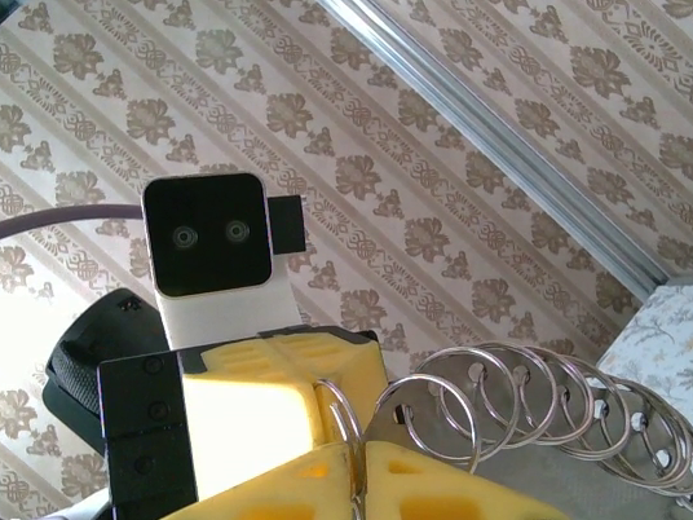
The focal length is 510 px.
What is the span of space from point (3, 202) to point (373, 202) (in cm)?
51.3

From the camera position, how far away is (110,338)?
23.5cm

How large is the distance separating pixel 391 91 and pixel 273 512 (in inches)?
29.42

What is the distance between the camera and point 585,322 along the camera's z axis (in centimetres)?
76.0

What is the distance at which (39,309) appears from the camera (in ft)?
2.268

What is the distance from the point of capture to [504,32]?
0.590 m

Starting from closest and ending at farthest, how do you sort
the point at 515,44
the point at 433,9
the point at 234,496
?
the point at 234,496 < the point at 515,44 < the point at 433,9

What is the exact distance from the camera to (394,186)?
0.748 metres

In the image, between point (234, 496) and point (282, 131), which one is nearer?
point (234, 496)

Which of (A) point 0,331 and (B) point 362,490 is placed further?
(A) point 0,331

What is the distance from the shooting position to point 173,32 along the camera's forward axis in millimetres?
731

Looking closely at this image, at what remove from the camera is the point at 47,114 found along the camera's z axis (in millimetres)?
706

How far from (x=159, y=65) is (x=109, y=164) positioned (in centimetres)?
16.0

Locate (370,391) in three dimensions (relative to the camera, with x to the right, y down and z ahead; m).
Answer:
(0.006, 0.030, 0.115)

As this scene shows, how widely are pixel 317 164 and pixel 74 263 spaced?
1.203ft

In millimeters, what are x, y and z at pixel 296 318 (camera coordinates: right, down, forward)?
(-19, 22, 189)

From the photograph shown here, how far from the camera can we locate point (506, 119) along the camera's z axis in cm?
72.7

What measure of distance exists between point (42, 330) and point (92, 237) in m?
0.144

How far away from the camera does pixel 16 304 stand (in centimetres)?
68.8

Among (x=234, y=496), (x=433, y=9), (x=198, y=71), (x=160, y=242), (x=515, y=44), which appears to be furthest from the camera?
(x=198, y=71)

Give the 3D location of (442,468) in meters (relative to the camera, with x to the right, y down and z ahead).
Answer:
(0.015, 0.032, 0.077)

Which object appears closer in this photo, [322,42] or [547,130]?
[547,130]

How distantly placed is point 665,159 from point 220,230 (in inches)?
22.24
